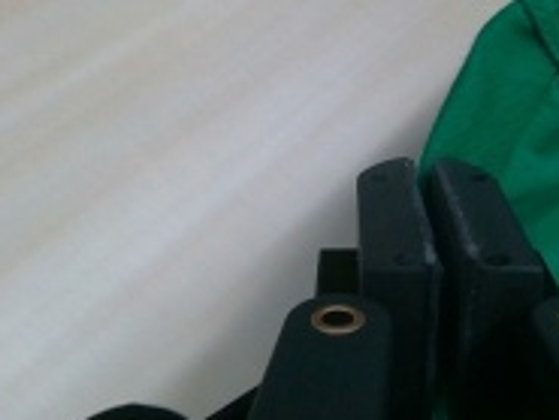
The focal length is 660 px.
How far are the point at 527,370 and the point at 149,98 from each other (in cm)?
17.3

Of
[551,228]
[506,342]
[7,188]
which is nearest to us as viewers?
[506,342]

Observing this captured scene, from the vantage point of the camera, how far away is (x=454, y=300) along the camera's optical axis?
79mm

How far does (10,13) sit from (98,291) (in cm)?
11.6

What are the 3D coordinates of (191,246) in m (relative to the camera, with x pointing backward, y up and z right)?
(-0.195, -0.010, -0.025)

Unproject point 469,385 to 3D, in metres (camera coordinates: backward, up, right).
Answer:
(-0.078, -0.021, 0.023)

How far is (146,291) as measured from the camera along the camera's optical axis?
0.19m

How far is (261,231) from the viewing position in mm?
196

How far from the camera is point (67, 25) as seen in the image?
239 mm

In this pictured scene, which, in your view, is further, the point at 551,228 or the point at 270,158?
the point at 270,158

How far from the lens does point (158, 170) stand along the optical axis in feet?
0.68

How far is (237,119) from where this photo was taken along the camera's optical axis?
21.7 cm

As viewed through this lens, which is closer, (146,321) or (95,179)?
(146,321)

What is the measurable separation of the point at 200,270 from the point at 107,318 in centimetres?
2.7

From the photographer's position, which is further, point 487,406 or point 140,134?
point 140,134

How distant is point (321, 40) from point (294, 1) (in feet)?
0.07

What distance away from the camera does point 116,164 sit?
0.687 ft

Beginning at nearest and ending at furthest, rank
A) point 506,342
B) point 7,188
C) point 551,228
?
point 506,342 → point 551,228 → point 7,188

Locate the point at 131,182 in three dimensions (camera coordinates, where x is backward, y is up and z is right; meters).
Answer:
(-0.206, 0.009, -0.044)

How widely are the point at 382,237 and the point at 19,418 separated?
0.416ft

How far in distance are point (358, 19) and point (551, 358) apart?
0.19 m

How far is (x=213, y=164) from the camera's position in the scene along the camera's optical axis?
208 mm

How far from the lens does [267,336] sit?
0.18m
